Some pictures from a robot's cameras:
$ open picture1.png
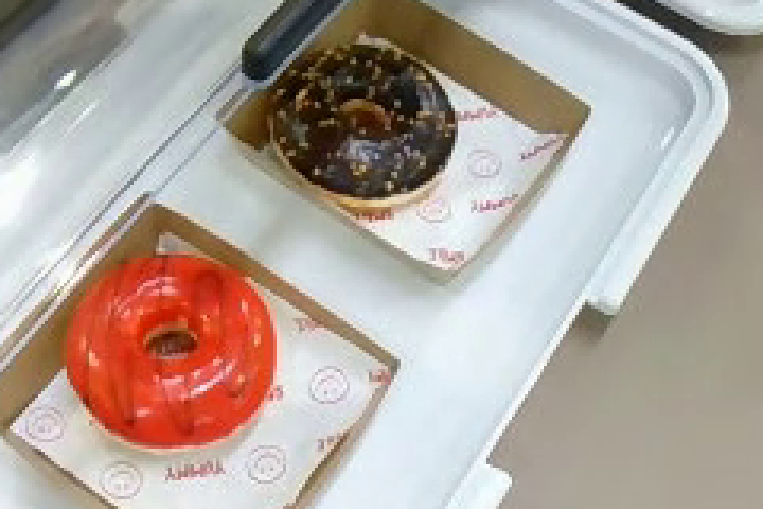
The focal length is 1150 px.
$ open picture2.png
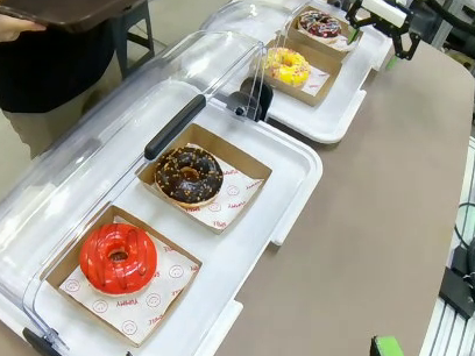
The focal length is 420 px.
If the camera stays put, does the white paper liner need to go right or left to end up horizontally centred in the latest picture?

Right

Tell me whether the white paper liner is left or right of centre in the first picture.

Left

